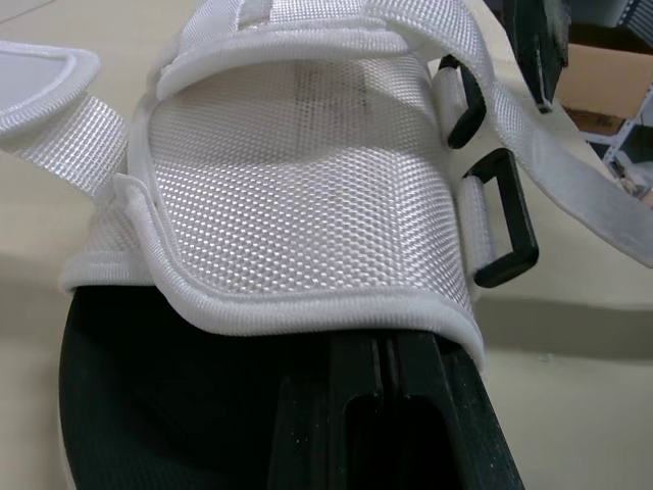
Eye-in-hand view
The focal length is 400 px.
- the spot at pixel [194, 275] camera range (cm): 7.5
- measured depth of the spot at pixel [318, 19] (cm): 9.0
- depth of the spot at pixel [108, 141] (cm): 10.5
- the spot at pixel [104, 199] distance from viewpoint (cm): 9.7
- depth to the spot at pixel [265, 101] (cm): 9.5
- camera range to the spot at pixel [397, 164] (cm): 8.8
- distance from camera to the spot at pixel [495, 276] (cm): 8.8
